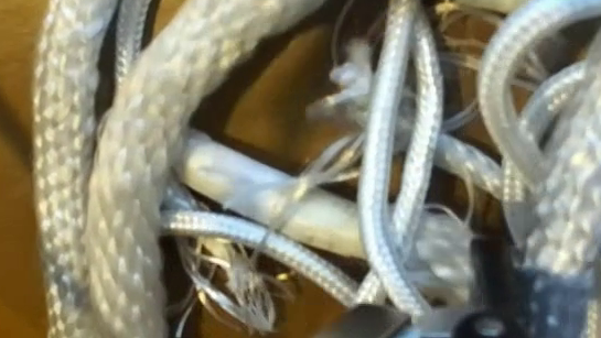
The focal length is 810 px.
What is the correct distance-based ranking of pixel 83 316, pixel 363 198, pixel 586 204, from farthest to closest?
pixel 83 316 > pixel 363 198 > pixel 586 204

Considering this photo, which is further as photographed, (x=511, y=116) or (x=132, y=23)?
(x=132, y=23)

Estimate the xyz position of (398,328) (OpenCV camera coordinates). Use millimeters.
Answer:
(15, 25, 124)

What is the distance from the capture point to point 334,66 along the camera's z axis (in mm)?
196

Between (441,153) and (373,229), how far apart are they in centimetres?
2.5

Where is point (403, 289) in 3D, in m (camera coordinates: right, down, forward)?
(0.023, 0.027, 0.181)

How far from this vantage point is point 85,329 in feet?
0.717

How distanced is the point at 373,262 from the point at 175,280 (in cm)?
6.1

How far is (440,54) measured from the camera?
187 mm

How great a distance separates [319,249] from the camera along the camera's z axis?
20.3 centimetres

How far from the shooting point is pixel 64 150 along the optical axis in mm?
206

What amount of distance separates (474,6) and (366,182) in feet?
0.152

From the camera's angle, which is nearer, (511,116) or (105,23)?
(511,116)

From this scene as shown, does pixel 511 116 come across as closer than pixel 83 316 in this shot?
Yes

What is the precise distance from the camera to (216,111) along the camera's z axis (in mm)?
206

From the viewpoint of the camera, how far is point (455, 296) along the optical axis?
0.184m

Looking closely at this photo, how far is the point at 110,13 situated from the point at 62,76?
0.018m

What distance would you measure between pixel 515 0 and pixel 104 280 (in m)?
0.119

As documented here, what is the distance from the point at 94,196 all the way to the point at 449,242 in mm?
86

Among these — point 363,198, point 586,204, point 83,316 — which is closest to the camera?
point 586,204

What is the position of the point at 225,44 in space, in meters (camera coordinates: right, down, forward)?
(-0.016, -0.028, 0.187)

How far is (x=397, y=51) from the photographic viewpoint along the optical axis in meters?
0.182

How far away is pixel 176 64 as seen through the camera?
0.624 feet
